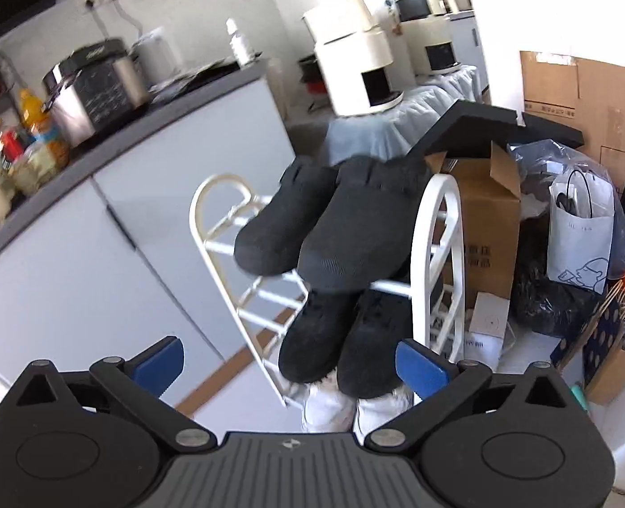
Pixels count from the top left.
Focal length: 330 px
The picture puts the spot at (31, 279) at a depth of 51.0 centimetres.
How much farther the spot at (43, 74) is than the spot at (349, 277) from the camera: 33.8 centimetres.
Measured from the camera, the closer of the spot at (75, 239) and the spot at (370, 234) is the spot at (370, 234).
